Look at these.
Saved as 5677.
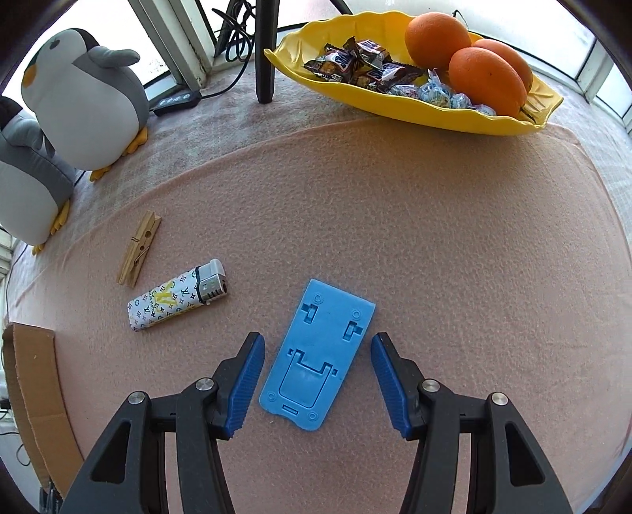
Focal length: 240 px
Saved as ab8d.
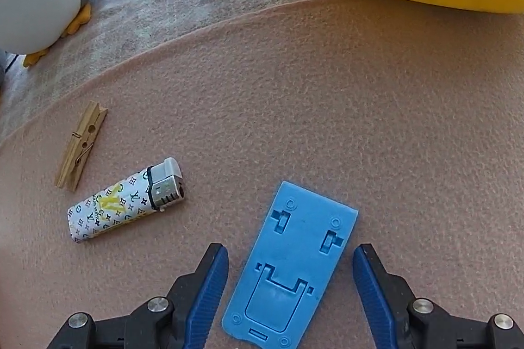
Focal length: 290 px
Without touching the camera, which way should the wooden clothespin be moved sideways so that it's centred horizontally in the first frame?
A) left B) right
B
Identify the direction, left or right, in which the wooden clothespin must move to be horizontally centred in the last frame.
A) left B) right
B
